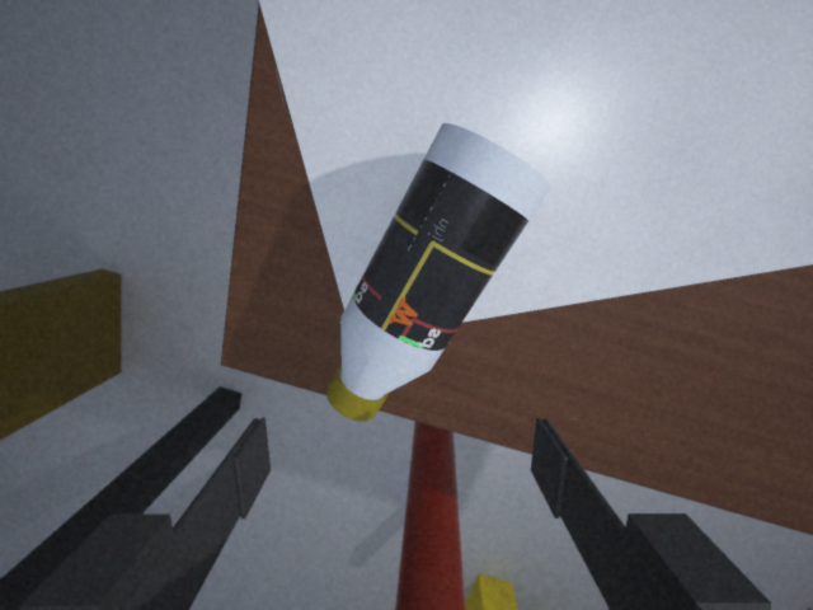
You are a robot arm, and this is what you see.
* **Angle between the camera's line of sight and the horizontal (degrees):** 72 deg
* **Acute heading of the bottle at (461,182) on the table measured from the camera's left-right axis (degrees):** 61 deg
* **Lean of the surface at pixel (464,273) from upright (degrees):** 65 deg
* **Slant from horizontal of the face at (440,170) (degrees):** 41 deg
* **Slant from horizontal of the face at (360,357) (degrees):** 32 deg
